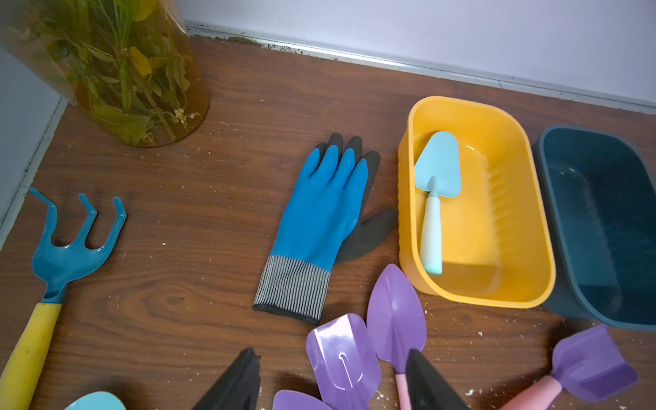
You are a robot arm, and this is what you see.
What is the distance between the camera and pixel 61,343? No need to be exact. ~24cm
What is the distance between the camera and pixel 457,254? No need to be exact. ~31cm
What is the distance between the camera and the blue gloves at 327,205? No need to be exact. ~30cm
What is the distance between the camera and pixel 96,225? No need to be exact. ~27cm
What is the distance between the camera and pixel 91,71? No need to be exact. ~22cm
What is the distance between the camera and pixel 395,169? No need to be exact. ~35cm
